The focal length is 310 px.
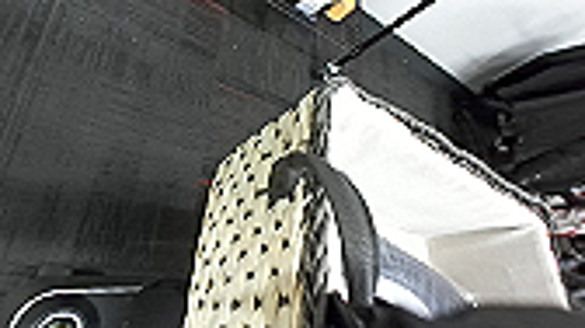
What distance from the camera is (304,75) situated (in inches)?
49.29

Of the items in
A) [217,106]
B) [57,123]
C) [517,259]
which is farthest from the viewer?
[217,106]

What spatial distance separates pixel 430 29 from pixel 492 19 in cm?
27.7

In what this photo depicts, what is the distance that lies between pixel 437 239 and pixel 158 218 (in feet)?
2.101

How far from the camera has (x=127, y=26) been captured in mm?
856

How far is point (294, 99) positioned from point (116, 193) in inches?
27.63

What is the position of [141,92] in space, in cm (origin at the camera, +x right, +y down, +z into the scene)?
(-39.7, -21.5, 83.7)

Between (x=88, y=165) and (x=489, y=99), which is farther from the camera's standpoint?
(x=489, y=99)

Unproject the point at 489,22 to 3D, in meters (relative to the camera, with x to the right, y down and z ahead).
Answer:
(0.976, -0.729, 1.509)

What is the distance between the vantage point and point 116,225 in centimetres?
73.0

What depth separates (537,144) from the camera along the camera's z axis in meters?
1.319

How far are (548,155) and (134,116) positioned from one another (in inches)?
61.37

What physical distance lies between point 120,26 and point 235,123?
406 mm

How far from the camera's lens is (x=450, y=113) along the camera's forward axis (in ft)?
6.564

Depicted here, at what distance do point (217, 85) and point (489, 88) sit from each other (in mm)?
1496

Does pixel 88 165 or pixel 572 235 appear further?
pixel 572 235

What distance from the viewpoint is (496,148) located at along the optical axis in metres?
2.016

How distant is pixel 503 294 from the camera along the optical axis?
1.313 ft

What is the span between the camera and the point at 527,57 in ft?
5.567

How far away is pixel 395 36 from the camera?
5.296ft

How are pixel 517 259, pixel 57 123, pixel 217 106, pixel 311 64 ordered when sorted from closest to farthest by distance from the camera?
pixel 517 259
pixel 57 123
pixel 217 106
pixel 311 64

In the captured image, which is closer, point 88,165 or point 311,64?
point 88,165

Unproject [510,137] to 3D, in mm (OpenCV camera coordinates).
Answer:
(1084, -170, 1519)
